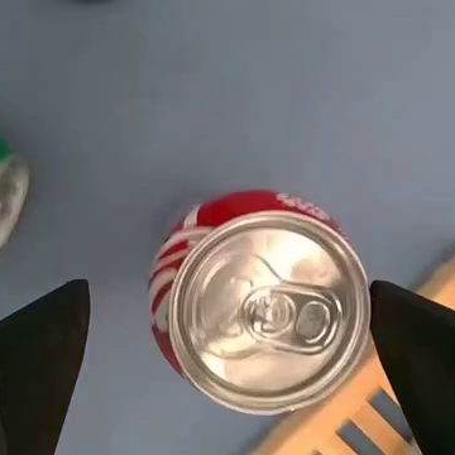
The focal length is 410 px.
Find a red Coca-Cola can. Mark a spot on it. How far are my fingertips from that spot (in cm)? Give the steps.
Where the fingertips would meet: pixel (231, 300), depth: about 10.9 cm
Red Coca-Cola can: pixel (258, 290), depth: about 11.3 cm
Ahead = object depth - fingertip depth = 11.3 - 10.9 = 0.4 cm
Right of the fingertips: about 0.8 cm
Down from the fingertips: about -0.2 cm
Total distance = sqrt(ahead^2 + right^2 + down^2) = sqrt(0.4^2 + 0.8^2 + (-0.2)^2) = 0.9 cm
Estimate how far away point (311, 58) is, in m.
0.218
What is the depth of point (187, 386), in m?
0.230
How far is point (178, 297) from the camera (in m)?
0.114
